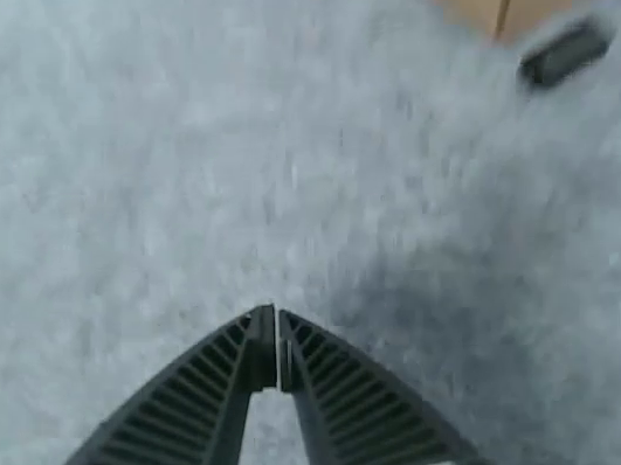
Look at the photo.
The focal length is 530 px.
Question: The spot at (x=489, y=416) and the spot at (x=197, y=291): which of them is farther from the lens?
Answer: spot at (x=197, y=291)

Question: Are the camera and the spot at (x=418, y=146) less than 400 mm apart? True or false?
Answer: True.

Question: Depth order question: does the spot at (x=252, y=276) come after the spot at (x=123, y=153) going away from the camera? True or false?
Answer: False.

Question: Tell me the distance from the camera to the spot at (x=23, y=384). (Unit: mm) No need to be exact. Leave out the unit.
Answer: 209

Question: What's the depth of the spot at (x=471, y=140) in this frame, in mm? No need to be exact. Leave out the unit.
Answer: 227

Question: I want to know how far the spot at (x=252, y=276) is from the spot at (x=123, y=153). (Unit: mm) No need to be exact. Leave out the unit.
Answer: 93

